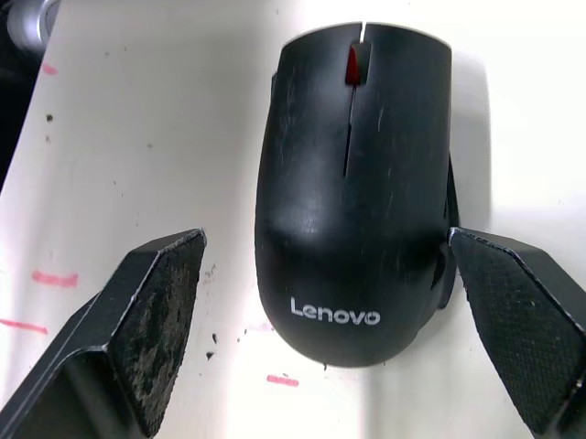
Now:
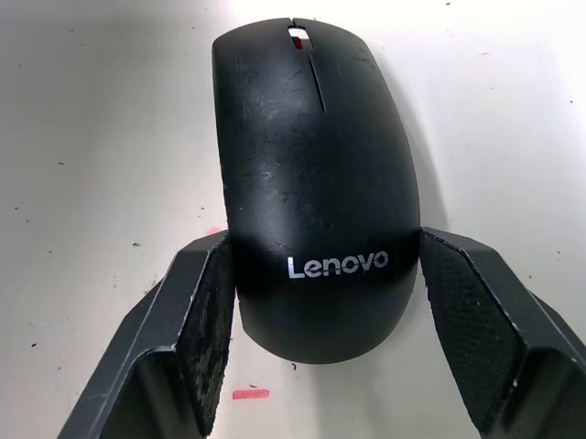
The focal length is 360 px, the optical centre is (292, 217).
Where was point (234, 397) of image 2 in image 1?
[269, 381]
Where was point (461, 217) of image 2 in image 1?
[539, 242]
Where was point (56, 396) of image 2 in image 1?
hidden
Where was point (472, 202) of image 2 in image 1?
[560, 227]
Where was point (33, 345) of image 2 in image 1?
hidden
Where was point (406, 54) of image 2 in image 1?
[516, 35]
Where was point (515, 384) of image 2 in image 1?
on the gripper
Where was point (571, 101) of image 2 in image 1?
out of view
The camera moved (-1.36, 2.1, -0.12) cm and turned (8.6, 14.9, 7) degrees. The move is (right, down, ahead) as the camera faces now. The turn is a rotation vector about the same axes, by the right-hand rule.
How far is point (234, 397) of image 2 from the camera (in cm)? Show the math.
In image 1: (269, 381)
Lens distortion: small
Corrected for the turn = (269, 381) rotated by (-8.6, -14.9, -7) degrees = (192, 470)
Shift in y = 470 - 397 = 73 px
Pixels from centre = 470 - 217 = 253 px
Depth = (focal length * move down - pixels from centre * move ahead) / shift = (360 * 2.1 - 253 * (-0.12)) / 73 = (756 - (-30.36)) / 73 = 786.36 / 73 = 10.8 cm
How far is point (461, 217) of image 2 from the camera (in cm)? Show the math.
In image 1: (539, 242)
Lens distortion: small
Corrected for the turn = (539, 242) rotated by (-8.6, -14.9, -7) degrees = (426, 269)
Shift in y = 269 - 217 = 52 px
Pixels from centre = 269 - 217 = 52 px
Depth = (focal length * move down - pixels from centre * move ahead) / shift = (360 * 2.1 - 52 * (-0.12)) / 52 = (756 - (-6.24)) / 52 = 762.24 / 52 = 14.7 cm
